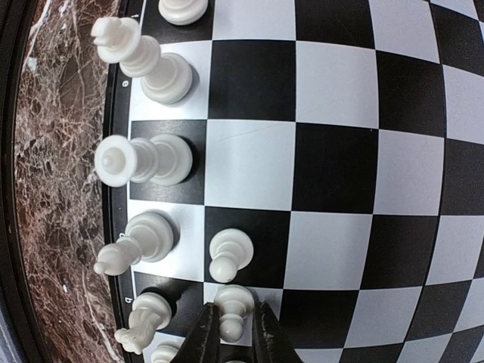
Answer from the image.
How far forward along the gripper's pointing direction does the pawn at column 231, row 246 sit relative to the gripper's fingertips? Around 6 mm to go.
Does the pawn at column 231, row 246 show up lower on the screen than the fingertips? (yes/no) No.
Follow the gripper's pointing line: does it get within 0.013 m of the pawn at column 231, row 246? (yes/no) No.
